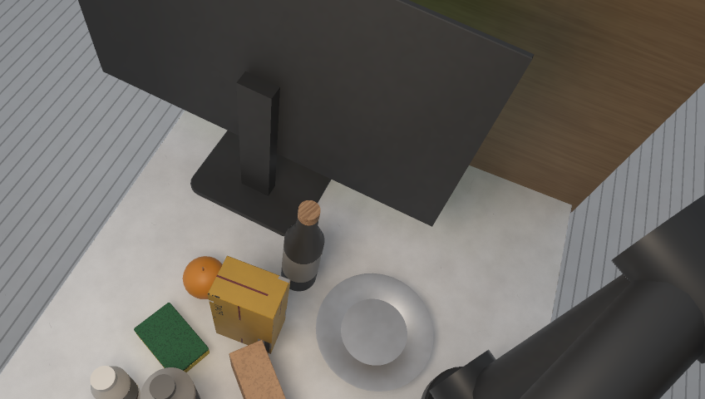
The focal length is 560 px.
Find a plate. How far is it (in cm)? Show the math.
Position in the image: (374, 332)
Endpoints: (374, 273), (374, 391)
Size in the image = 391 − 273 = 118 px
Actual size ≈ 19.1 cm
Distance from the camera = focal length × actual size ÷ size in the image = 560 × 19.1 ÷ 118 = 90.6 cm
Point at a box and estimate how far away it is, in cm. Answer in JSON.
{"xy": [248, 302], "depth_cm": 72.3}
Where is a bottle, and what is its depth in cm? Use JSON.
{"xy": [113, 384], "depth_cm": 70.5}
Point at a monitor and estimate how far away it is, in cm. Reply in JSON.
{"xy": [316, 95], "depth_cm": 76.1}
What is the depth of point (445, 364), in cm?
90.3
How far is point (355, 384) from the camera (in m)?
0.852
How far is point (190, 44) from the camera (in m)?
0.791
